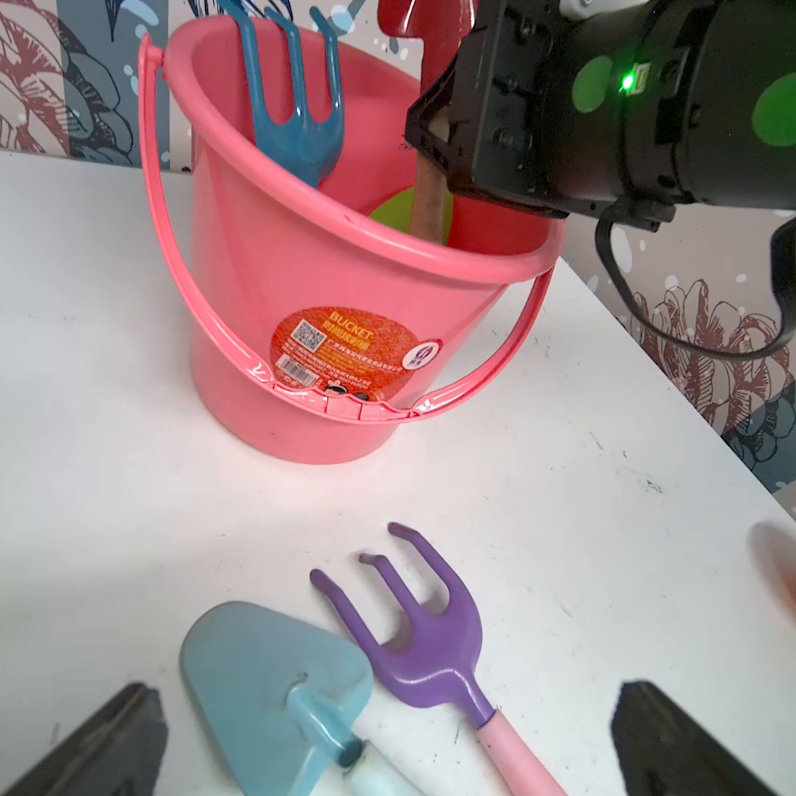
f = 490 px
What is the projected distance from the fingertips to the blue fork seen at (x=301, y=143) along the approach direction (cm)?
Looks like 27.2 centimeters.
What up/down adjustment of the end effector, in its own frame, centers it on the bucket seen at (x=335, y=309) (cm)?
The TCP, moving up or down in the gripper frame to center on the bucket seen at (x=335, y=309), needs to go 3.3 centimeters up.
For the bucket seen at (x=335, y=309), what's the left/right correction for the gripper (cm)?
From here, 2.5 centimeters to the left.
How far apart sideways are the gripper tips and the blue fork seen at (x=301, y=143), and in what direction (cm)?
For the blue fork seen at (x=301, y=143): 5.4 centimeters to the left.
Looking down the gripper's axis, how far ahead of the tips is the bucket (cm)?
Approx. 15.0 centimeters.
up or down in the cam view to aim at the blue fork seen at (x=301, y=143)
Up in the wrist-cam view.
